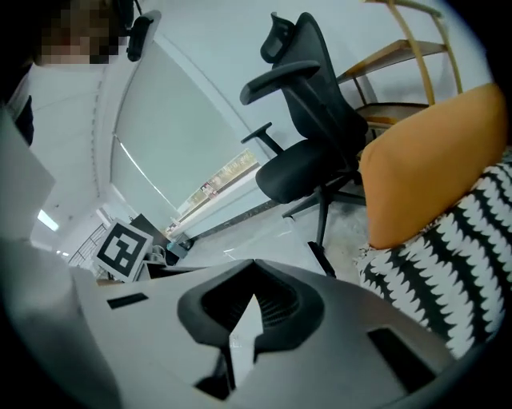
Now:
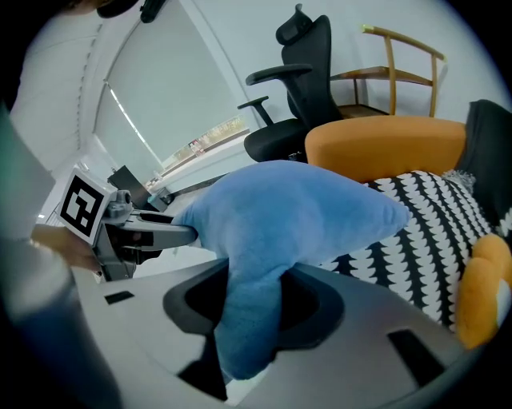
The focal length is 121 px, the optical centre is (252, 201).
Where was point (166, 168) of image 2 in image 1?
[183, 213]
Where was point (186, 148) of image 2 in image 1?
[200, 191]
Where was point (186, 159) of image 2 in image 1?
[200, 203]
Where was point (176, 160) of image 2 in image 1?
[192, 204]
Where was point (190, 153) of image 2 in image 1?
[204, 196]
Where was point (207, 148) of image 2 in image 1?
[220, 189]
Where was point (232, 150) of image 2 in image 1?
[245, 188]
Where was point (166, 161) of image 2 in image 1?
[182, 206]
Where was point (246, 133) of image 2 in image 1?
[256, 167]
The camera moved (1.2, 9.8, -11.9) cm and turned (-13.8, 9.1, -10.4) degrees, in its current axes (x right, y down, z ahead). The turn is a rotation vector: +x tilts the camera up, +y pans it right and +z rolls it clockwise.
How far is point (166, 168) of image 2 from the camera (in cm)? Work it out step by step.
In image 1: (183, 213)
Lens distortion: too large to triangulate
Depth by eye ≈ 190.8 cm
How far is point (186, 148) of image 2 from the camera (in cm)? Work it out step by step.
In image 1: (200, 191)
Lens distortion: too large to triangulate
Depth by eye ≈ 158.6 cm
